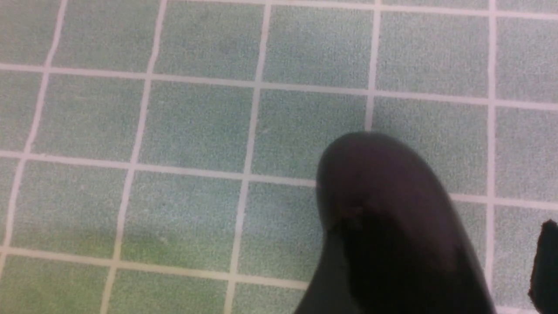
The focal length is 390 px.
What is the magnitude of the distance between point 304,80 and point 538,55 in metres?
0.103

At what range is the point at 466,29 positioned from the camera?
0.180m

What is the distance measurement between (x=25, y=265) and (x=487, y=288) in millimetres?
192

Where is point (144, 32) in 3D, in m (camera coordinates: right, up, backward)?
(-0.070, 0.064, -0.195)

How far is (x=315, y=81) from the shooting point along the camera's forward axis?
18.1 centimetres

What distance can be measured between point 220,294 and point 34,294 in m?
0.081

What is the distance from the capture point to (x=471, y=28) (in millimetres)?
180

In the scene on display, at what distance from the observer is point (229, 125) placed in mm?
180

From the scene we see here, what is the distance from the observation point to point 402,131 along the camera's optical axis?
0.566 ft

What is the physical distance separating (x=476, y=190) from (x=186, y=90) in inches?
5.33

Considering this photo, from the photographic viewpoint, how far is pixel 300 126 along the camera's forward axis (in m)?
0.177

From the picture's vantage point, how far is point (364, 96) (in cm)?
17.8

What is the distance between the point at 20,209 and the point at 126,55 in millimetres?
86

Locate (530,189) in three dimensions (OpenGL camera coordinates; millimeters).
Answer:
(100, -10, -163)

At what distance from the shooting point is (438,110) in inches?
6.83

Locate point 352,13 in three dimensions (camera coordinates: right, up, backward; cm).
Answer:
(3.1, 7.1, -18.8)

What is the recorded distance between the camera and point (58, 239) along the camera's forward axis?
0.174m

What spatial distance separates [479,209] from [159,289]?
13.7 centimetres
